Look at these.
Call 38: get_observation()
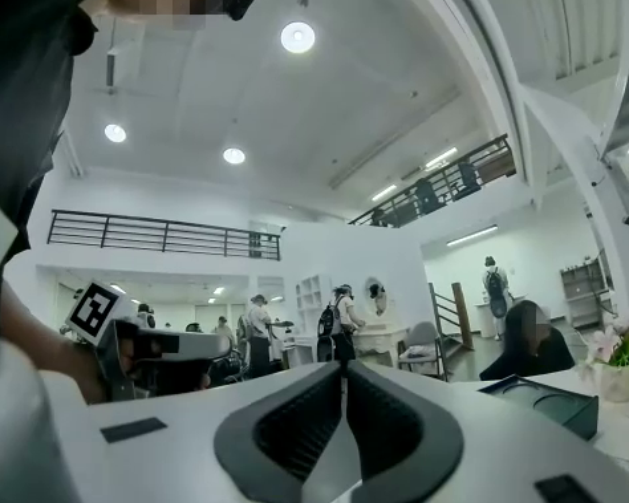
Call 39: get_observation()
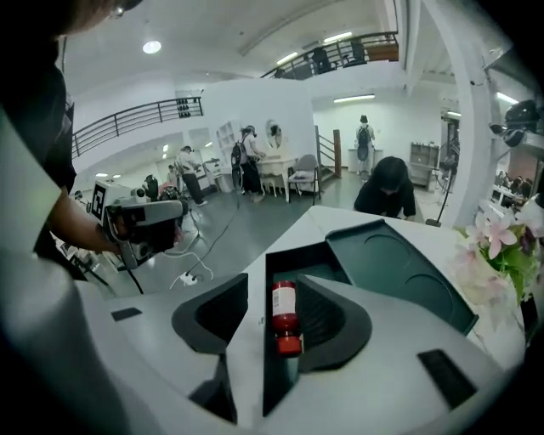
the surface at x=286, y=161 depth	2.14 meters
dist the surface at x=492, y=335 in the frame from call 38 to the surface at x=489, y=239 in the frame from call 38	2.14 meters
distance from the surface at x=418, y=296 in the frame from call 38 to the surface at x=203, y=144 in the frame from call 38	6.42 meters
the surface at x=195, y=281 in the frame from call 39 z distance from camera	1.09 meters
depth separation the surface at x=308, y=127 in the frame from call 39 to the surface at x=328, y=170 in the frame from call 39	1.42 meters
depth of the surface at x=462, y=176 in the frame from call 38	3.39 meters
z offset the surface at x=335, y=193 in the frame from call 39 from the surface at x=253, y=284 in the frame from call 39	2.16 meters
